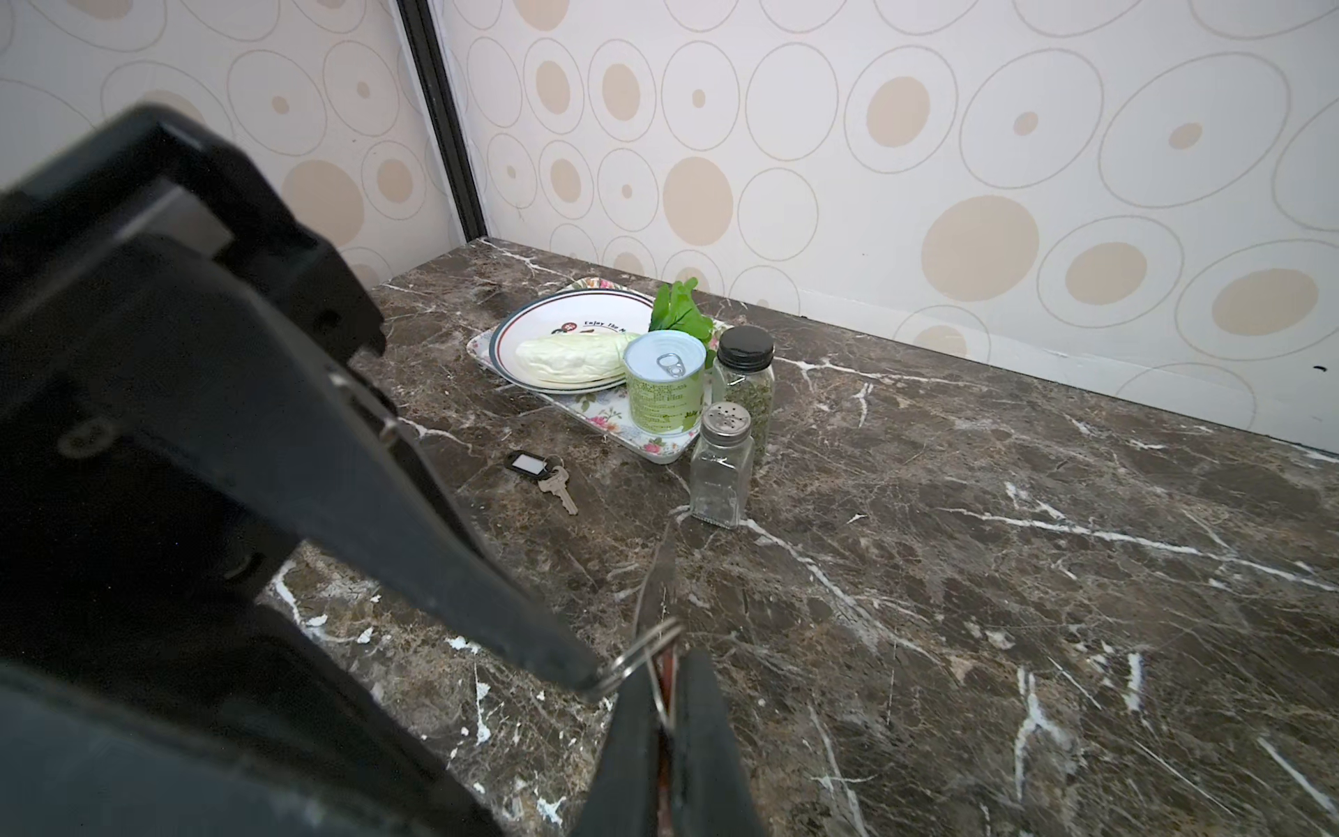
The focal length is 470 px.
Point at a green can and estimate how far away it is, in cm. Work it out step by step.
Pixel: (667, 356)
Opposite edges: (664, 330), (664, 433)
Size in pixels = 433 - 330 = 103 px
Real size ≈ 9.1 cm
Distance = focal length · real size / size in pixels = 470 · 9.1 / 103 = 41.5 cm
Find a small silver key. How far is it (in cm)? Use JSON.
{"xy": [555, 486], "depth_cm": 39.5}
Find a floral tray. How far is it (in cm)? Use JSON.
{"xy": [602, 408], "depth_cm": 46.4}
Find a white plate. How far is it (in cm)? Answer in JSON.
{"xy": [597, 309], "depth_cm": 58.3}
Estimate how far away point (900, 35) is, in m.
0.437
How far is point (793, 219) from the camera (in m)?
0.577
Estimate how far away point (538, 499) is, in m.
0.387
